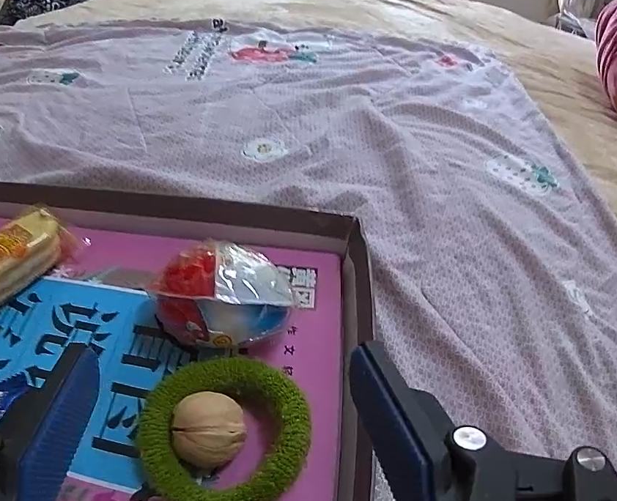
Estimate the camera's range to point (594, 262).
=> approx. 0.309 m
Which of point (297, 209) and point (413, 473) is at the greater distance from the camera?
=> point (297, 209)
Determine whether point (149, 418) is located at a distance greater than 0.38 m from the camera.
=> no
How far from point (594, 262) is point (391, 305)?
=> approx. 0.190 m
